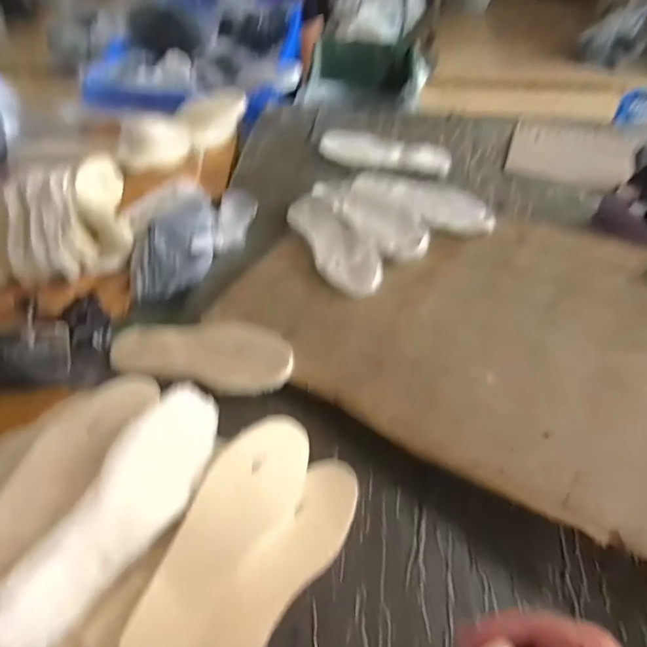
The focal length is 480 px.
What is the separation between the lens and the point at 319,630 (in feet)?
1.681

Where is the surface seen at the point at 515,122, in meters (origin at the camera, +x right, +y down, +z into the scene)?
(0.440, -0.462, 1.104)

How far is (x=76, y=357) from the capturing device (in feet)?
2.283

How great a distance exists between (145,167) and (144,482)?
2.278 ft

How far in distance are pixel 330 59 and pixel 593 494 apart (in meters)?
1.557

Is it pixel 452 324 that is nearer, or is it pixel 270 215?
pixel 452 324

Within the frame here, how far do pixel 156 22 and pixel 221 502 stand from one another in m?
1.224

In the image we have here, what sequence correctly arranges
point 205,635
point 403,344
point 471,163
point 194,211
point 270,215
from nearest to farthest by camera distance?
point 205,635 < point 403,344 < point 194,211 < point 270,215 < point 471,163

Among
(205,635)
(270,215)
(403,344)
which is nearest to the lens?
(205,635)

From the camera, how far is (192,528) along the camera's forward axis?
493mm

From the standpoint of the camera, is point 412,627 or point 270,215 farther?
point 270,215

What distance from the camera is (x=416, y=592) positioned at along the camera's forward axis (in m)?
0.535

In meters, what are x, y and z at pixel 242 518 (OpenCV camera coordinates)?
(-0.087, 0.211, 0.518)

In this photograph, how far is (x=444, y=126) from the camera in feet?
3.636

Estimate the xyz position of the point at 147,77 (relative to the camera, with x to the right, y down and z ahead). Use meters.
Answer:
(-0.433, -0.605, 1.184)

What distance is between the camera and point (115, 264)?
0.790m

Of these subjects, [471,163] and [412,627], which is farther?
[471,163]

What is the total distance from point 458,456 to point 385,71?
4.720 ft

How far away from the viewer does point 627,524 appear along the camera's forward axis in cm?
49.0

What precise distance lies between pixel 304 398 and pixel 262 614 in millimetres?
254

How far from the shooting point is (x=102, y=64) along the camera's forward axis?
1.216 meters

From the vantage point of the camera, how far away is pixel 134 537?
0.457 m

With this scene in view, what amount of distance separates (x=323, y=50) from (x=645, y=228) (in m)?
1.195
